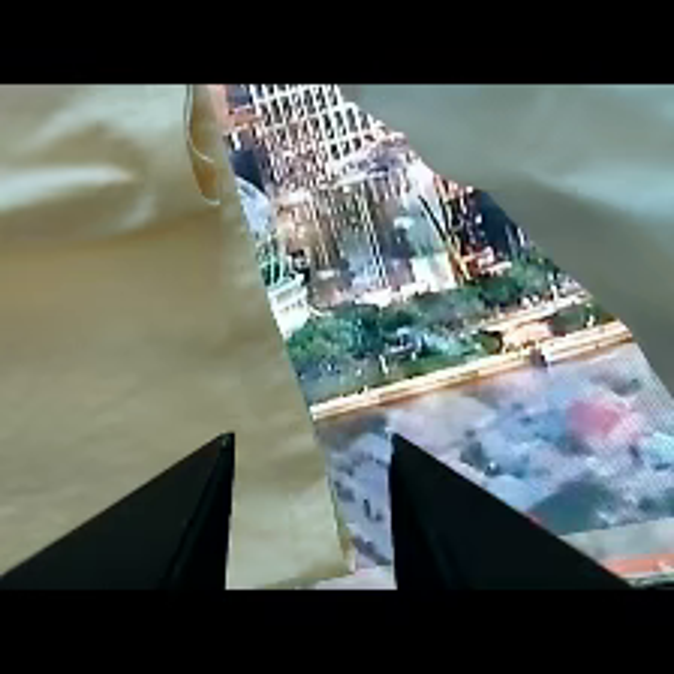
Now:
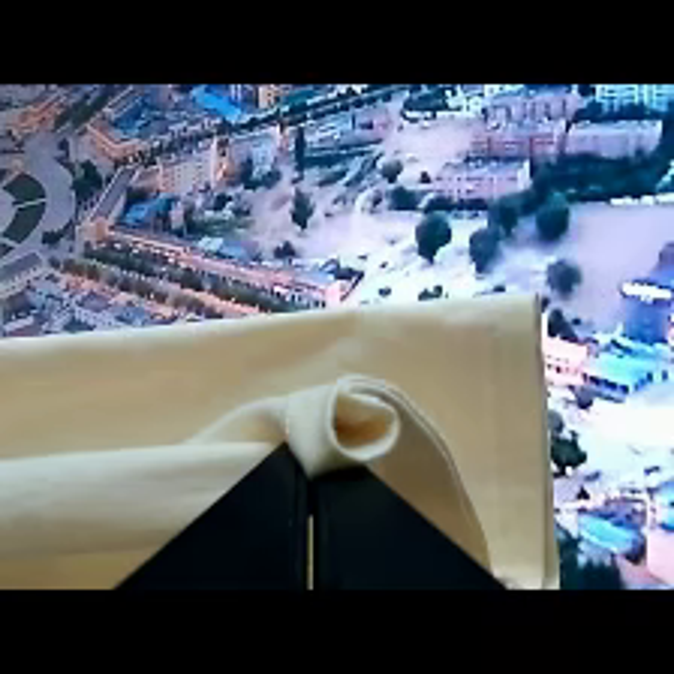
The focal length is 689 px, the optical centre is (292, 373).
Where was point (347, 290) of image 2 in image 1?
out of view
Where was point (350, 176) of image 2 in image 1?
out of view
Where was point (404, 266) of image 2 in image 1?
out of view
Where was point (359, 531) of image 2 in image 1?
on the gripper
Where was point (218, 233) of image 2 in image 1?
out of view
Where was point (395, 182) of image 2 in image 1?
out of view
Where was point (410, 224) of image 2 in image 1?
out of view
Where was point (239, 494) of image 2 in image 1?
on the gripper
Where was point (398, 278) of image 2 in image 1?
out of view
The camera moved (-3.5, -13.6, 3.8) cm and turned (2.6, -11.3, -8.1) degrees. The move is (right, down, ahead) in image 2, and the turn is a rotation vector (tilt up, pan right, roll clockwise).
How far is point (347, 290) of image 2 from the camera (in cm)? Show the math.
Match in image 1: out of view, so can't triangulate
Depth by eye ≈ 29.8 cm
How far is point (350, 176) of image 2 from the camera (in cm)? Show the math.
Match in image 1: out of view, so can't triangulate
Depth by eye ≈ 30.0 cm
